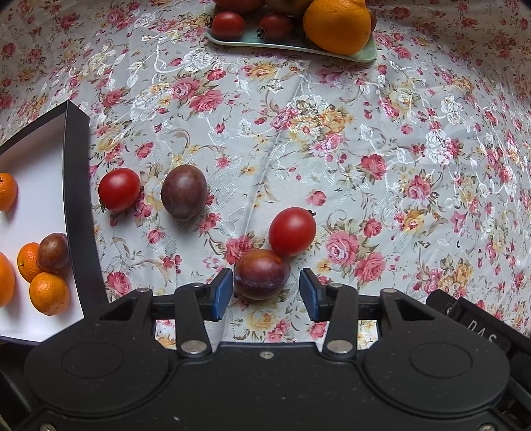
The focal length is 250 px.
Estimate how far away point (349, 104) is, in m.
0.204
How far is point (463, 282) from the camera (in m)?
0.189
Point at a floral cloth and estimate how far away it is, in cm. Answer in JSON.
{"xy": [332, 139], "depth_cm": 19.8}
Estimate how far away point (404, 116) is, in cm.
20.7
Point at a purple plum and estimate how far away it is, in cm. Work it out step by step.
Location: (184, 192)
Edge pixels: (162, 203), (206, 181)
Size in pixels = √((206 - 162)² + (203 - 181)²) = 49 px
Real size ≈ 3.4 cm
Distance = focal length × real size / size in pixels = 250 × 3.4 / 49 = 17.3 cm
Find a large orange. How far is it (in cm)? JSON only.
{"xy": [337, 26], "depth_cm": 16.3}
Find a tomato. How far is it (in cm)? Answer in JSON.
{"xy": [118, 189], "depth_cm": 16.0}
